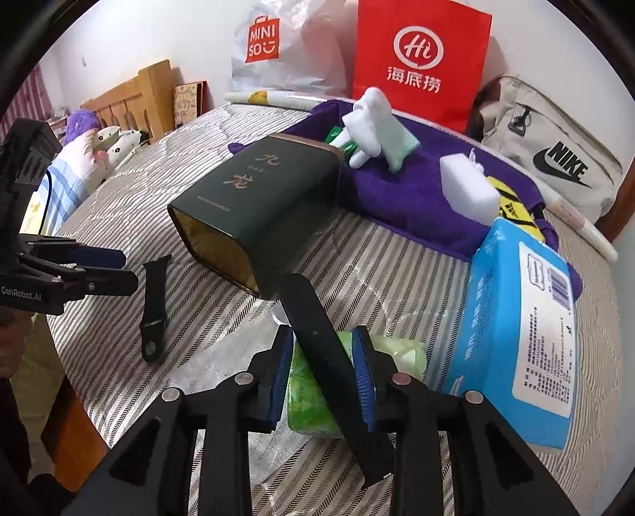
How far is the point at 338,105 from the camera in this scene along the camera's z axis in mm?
318

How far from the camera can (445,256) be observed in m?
0.201

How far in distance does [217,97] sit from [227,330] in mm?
816

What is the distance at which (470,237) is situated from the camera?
178mm

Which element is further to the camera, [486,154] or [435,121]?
[435,121]

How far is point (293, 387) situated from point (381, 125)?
0.247 m

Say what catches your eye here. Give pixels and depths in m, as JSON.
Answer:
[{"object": "green wipes pack", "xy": [310, 393], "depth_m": 0.108}, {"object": "dark green tin", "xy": [258, 199], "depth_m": 0.137}, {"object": "purple towel", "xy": [397, 191], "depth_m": 0.189}, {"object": "black watch strap", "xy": [302, 302], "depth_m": 0.138}, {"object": "blue tissue pack", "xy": [520, 318], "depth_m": 0.102}]

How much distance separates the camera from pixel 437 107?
0.325 metres

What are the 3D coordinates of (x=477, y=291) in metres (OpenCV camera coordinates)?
(0.112, 0.016, 0.151)

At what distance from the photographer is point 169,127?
67.9cm

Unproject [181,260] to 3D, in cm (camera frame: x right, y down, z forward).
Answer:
(-12.1, -0.8, 18.5)

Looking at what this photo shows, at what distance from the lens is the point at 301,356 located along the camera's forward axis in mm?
118

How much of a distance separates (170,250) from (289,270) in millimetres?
115

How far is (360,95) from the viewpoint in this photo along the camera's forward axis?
380mm

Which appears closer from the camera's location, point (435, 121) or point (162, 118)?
point (435, 121)

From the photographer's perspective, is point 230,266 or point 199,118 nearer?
point 230,266

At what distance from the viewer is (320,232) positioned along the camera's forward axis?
210 millimetres

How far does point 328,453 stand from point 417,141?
12.93 inches
